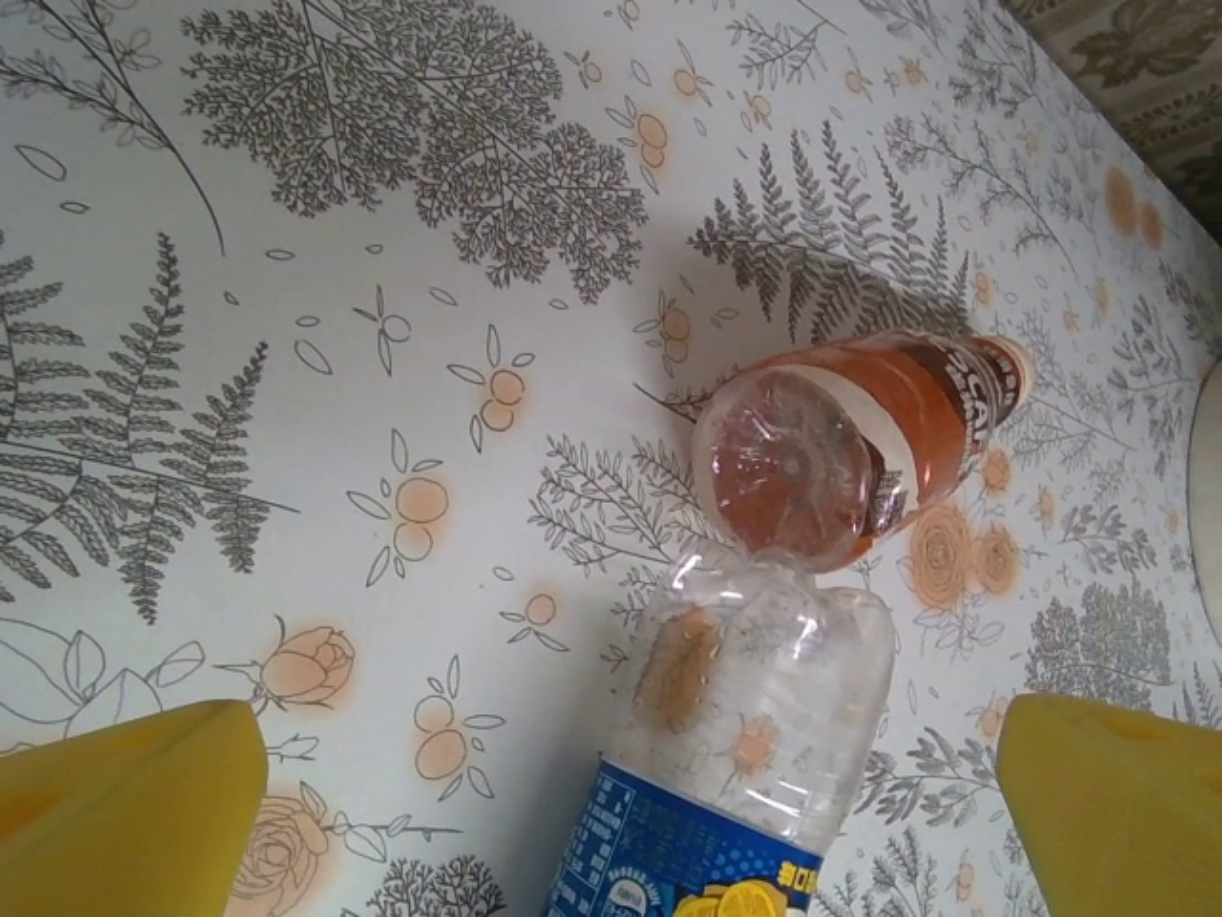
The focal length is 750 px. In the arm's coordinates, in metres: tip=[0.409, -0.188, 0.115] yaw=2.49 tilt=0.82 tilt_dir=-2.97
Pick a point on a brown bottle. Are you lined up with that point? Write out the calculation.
Brown bottle: pixel (860, 449)
Going straight down, the gripper lands at: (385, 649)
Offset right in the picture ≈ 0.088 m
Offset up in the picture ≈ 0.045 m
Picture right, in the arm's axes = (cos(yaw), sin(yaw)) = (cos(2.49), sin(2.49)) = (-0.795, 0.606)
Picture up, in the arm's axes = (-sin(yaw), cos(yaw)) = (-0.606, -0.795)
Move = offset right * picture right + offset up * picture up = 0.088 * (-0.795, 0.606) + 0.045 * (-0.606, -0.795) = (-0.097, 0.018) m
Goal = tip + move = (0.409, -0.188) + (-0.097, 0.018) = (0.312, -0.170) m
Distance to move = sqrt((-0.097)^2 + 0.018^2) = 0.099 m
Lined up (within 0.02 m)? 0.099 >= 0.02, so no
